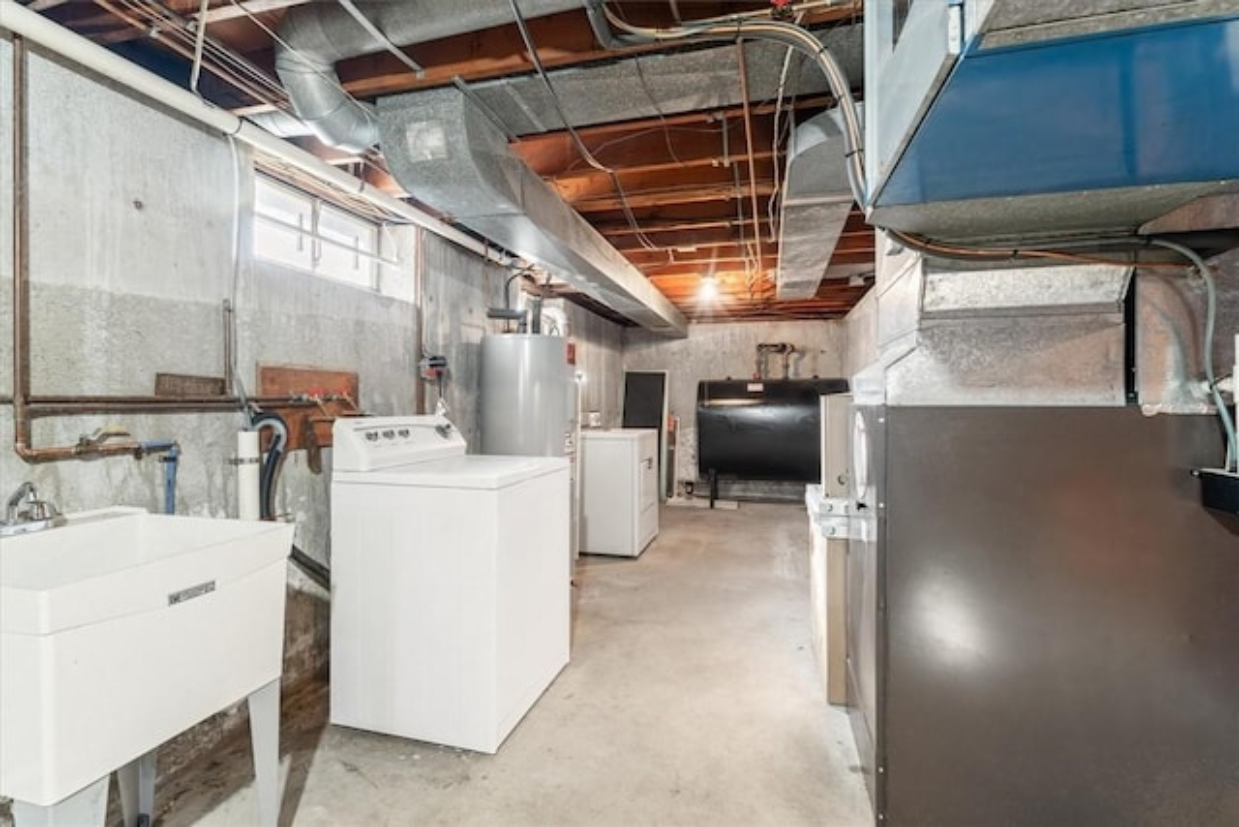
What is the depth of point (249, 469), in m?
1.96
